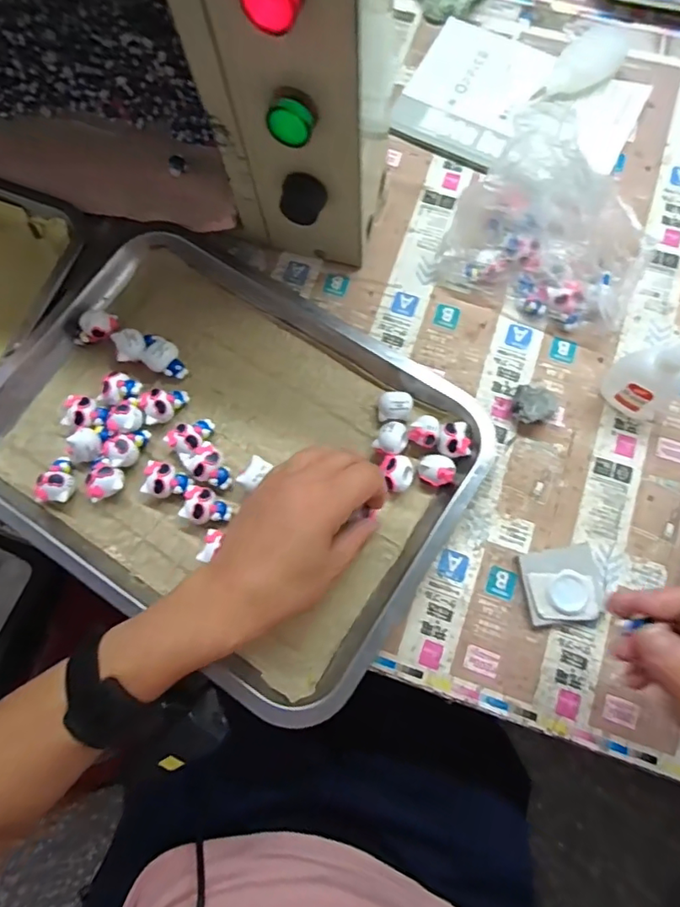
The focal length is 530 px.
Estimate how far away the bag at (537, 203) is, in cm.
40.3
